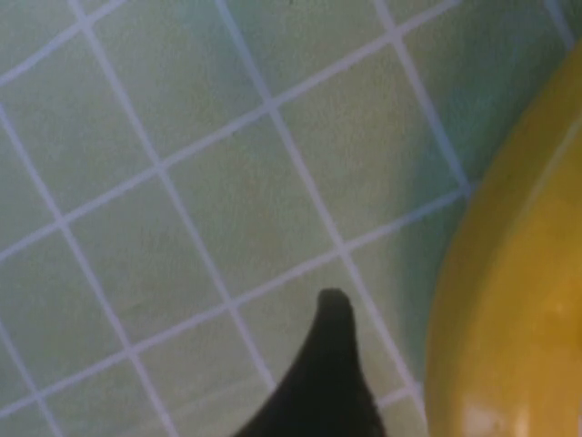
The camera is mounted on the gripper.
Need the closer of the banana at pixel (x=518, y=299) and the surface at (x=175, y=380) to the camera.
The banana at pixel (x=518, y=299) is in front.
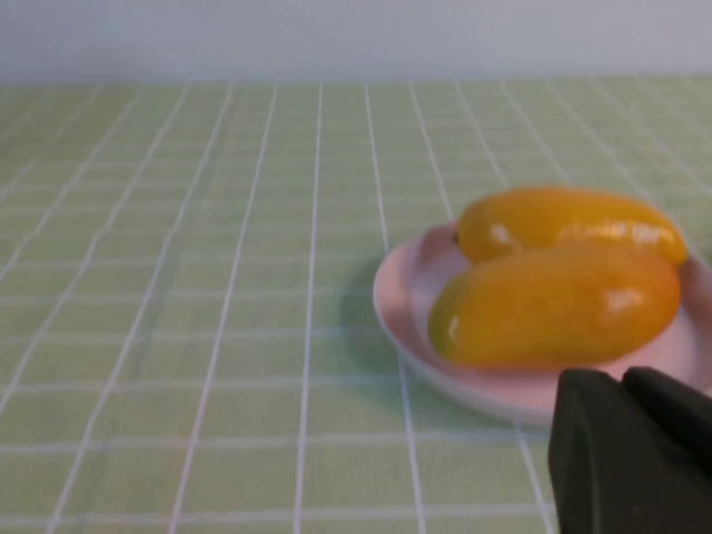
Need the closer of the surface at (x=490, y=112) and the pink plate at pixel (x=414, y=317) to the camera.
The pink plate at pixel (x=414, y=317) is in front.
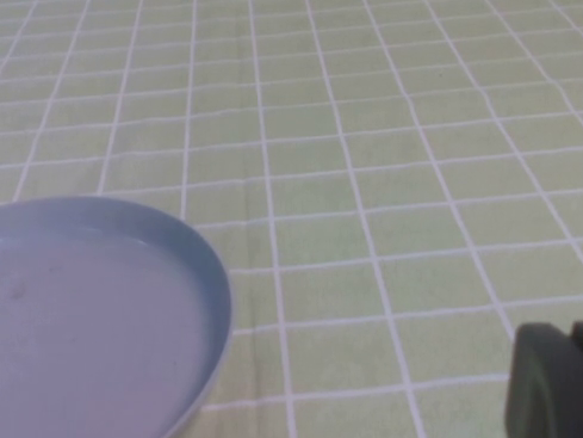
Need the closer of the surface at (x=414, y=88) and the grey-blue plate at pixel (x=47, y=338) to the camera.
The grey-blue plate at pixel (x=47, y=338) is in front.
